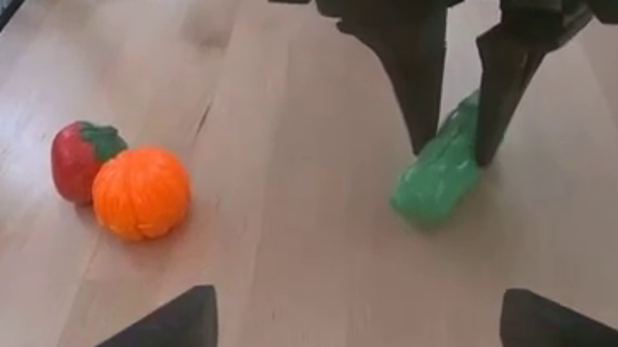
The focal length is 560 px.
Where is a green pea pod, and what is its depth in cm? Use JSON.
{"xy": [441, 177], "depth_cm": 27.2}
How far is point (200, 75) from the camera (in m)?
0.404
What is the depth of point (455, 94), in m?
0.337
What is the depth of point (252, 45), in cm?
41.7
